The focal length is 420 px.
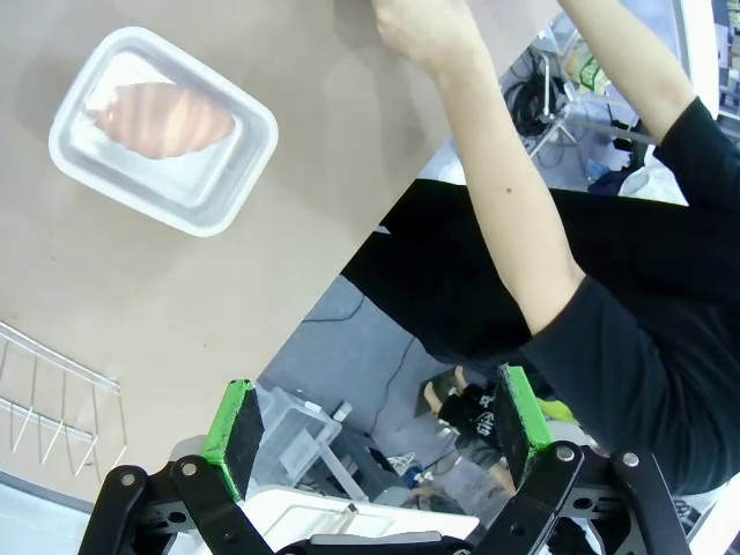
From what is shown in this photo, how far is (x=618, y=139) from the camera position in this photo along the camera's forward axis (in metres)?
2.464

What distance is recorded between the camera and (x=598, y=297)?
0.362 metres

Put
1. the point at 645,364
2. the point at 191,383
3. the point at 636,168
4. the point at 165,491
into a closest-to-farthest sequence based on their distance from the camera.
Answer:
1. the point at 165,491
2. the point at 645,364
3. the point at 191,383
4. the point at 636,168

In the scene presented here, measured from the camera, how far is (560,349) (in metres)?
0.369

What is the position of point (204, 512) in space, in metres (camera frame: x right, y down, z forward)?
(-0.035, 0.048, 0.076)

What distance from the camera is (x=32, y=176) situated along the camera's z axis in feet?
0.946

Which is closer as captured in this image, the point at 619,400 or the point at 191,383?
the point at 619,400

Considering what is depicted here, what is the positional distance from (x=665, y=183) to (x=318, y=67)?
2591 mm

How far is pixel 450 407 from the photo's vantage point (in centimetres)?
243.5

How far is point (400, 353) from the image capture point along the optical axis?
7.059 feet

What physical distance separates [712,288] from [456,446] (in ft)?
8.598

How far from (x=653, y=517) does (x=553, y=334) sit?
325 mm

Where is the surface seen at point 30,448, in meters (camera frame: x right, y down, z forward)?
(-0.417, 0.198, 0.367)

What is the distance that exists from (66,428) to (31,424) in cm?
4.7

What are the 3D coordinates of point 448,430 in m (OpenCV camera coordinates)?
(0.553, 1.017, 2.838)

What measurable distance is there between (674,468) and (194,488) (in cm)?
43.0

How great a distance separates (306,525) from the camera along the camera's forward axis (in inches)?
29.45

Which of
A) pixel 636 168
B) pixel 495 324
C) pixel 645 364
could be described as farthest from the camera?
pixel 636 168

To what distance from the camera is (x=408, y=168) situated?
0.544m

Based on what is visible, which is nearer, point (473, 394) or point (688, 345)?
point (688, 345)

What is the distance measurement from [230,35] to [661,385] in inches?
21.32

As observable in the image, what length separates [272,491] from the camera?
0.656 m

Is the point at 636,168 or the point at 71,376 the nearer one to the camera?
the point at 71,376
